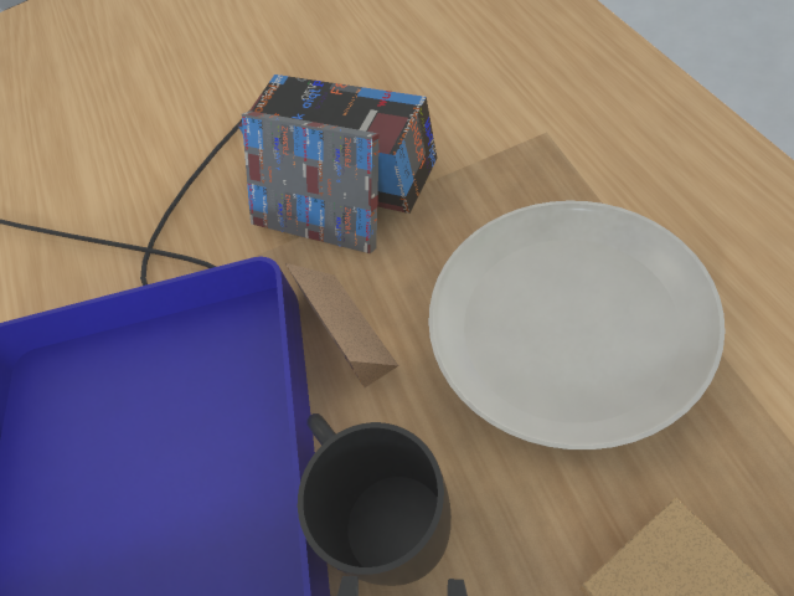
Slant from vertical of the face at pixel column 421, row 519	90 deg
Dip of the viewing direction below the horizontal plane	57 deg
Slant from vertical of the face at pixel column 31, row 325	1 deg
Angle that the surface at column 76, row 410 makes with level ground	0 deg
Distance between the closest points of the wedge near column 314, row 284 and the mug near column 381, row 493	39 millimetres
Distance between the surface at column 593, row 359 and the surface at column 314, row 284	193 millimetres
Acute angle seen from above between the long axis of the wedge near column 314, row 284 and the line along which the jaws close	57 deg
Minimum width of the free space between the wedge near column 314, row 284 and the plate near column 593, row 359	32 millimetres
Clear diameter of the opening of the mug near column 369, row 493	68 millimetres
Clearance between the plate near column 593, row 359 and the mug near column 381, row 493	44 millimetres
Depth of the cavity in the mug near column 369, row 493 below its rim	72 millimetres
